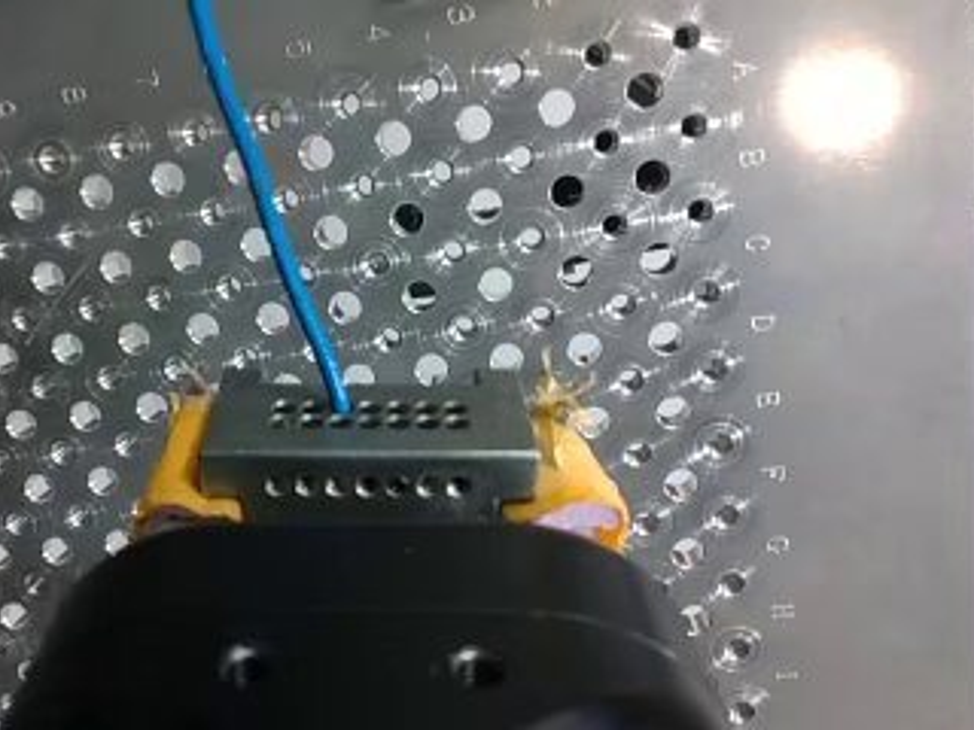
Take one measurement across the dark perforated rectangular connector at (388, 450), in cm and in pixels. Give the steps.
Real span ≈ 4.1 cm
Endpoints: (201, 457), (533, 446)
Span in the image = √((533 − 201)² + (457 − 446)²) = 332 px
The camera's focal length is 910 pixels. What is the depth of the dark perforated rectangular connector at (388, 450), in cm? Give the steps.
Distance from the camera = focal length × real span / span in the image = 910 × 4.1 / 332 = 11.2 cm
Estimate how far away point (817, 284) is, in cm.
22.5
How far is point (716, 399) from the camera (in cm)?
23.6
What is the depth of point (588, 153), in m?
0.22
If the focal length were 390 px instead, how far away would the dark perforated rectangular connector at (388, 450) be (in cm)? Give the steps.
Distance from the camera = focal length × real span / span in the image = 390 × 4.1 / 332 = 4.8 cm
